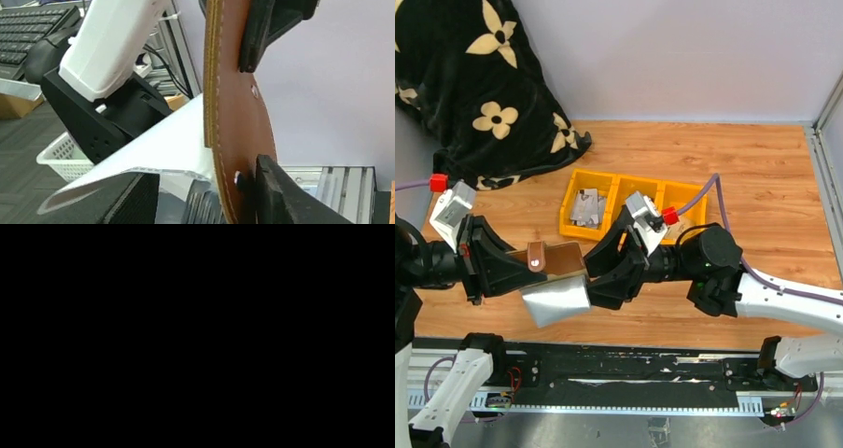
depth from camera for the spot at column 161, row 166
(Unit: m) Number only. 0.13
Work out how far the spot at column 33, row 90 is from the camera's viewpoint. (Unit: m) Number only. 0.51
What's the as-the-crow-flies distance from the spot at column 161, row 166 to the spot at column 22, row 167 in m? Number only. 3.18
